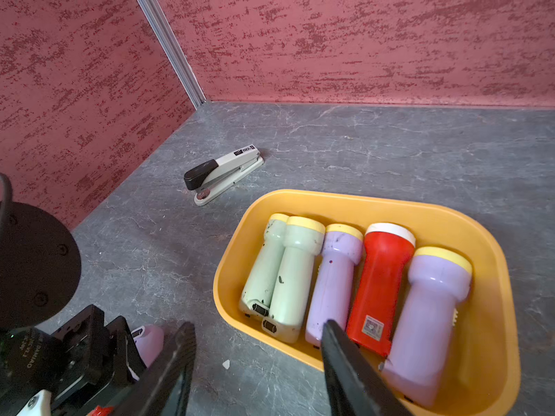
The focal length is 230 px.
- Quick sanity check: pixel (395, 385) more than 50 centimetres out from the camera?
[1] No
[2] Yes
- 1
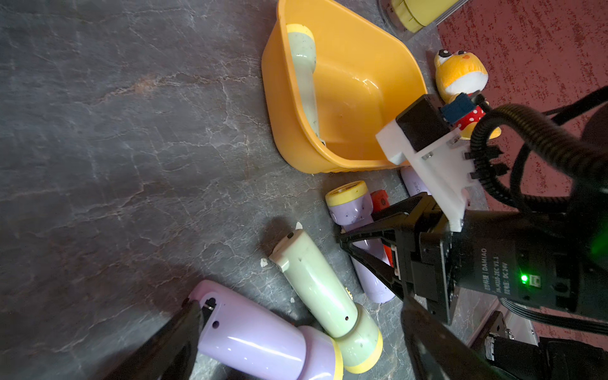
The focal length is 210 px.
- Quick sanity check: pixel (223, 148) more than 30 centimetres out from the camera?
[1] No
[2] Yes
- 1
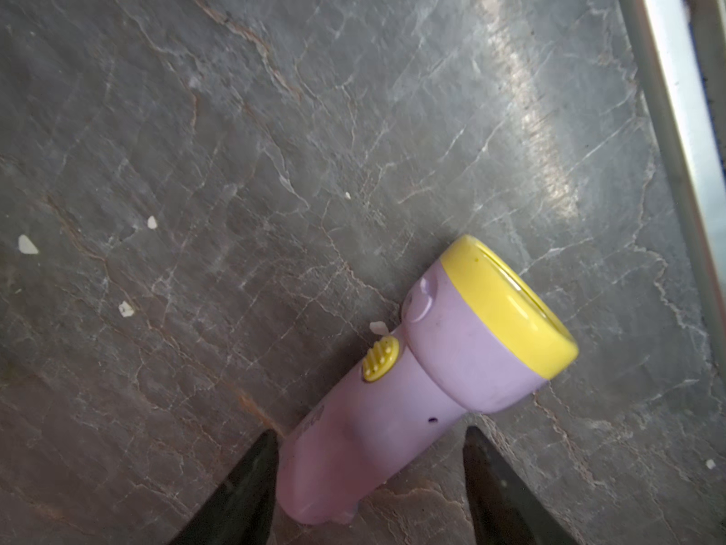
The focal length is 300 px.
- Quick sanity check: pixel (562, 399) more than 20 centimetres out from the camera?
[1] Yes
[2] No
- 2
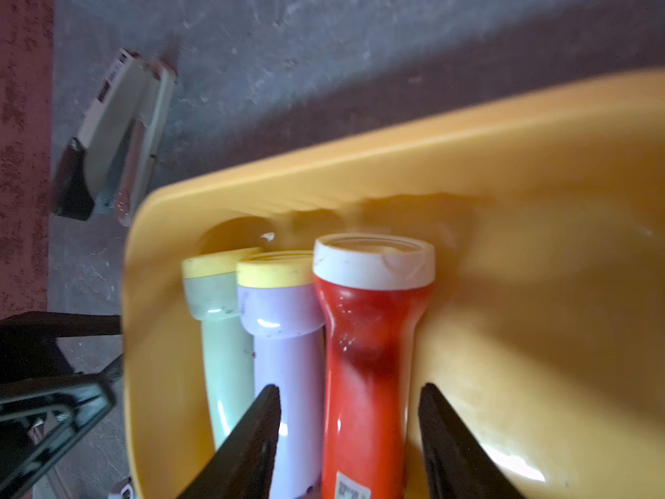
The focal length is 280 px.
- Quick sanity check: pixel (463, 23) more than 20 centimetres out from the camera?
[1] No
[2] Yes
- 1
